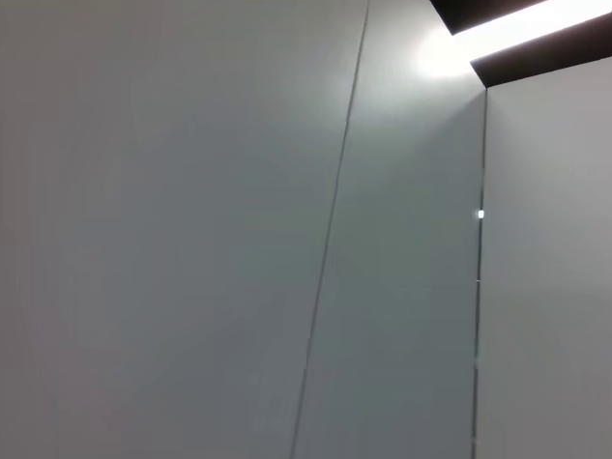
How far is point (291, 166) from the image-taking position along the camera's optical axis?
0.60 metres

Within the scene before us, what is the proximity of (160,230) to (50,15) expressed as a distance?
16.4 centimetres

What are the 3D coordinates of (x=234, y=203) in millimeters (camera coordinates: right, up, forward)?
(-64, 23, 523)

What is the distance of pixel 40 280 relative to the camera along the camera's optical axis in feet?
1.20

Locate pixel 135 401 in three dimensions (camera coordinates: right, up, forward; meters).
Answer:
(-0.121, -0.122, 0.419)

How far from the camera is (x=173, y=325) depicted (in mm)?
454

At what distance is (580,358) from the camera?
875mm

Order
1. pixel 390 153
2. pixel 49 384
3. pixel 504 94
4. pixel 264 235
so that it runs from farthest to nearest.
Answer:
pixel 504 94, pixel 390 153, pixel 264 235, pixel 49 384

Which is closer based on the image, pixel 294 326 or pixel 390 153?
pixel 294 326

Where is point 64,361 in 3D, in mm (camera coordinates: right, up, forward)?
(-154, -84, 376)

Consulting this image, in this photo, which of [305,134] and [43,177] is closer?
[43,177]

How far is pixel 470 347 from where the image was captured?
97.1cm

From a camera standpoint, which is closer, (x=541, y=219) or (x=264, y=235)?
(x=264, y=235)

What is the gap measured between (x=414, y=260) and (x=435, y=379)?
17.6 centimetres

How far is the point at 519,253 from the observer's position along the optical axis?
3.265 feet

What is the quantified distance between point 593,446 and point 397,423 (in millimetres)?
298

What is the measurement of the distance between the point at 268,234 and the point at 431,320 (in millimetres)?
389

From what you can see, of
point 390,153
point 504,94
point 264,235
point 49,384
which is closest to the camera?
point 49,384

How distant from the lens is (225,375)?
0.50 meters

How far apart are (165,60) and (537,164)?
0.76 metres

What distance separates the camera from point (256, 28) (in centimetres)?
56.5

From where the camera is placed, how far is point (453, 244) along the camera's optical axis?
0.95 metres

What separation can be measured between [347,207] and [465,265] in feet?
1.25
